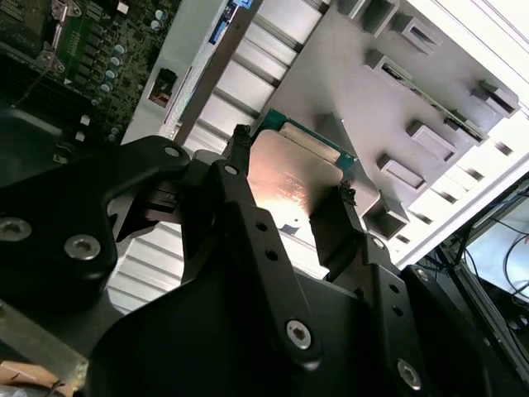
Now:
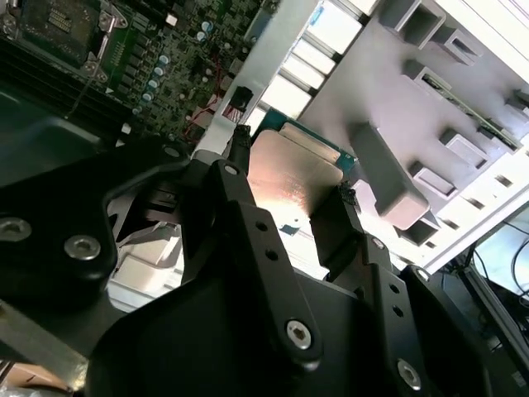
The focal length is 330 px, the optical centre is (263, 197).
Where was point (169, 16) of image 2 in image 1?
[121, 3]
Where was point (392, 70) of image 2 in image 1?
[354, 60]
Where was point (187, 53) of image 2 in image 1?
[143, 42]
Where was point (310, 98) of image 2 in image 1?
[273, 89]
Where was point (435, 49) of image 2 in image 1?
[396, 38]
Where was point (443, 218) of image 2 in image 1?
[416, 212]
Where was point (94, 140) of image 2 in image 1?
[56, 132]
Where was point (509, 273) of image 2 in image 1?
[501, 271]
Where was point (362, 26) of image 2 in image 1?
[321, 14]
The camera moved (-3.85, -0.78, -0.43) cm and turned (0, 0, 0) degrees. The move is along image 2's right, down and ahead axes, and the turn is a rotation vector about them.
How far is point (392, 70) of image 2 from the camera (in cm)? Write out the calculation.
Same point in image 1: (354, 60)
Lens distortion: small
Corrected for the turn = (354, 60) rotated by (0, 0, 0) degrees = (354, 60)
Shift in x = 354 - 392 = -38 px
Pixels from centre = 354 - 263 = 91 px
Depth = (focal length * move right - pixels from centre * move ahead) / shift = (330 * (-3.85) - 91 * (-0.43)) / (-38) = (-1270.5 - (-39.13)) / (-38) = -1231.37 / (-38) = 32.4 cm
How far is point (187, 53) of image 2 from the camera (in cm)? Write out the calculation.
Same point in image 1: (143, 42)
Lens distortion: small
Corrected for the turn = (143, 42) rotated by (0, 0, 0) degrees = (143, 42)
Shift in x = 143 - 187 = -44 px
Pixels from centre = 143 - 263 = -120 px
Depth = (focal length * move right - pixels from centre * move ahead) / shift = (330 * (-3.85) - (-120) * (-0.43)) / (-44) = (-1270.5 - 51.6) / (-44) = -1322.1 / (-44) = 30.0 cm
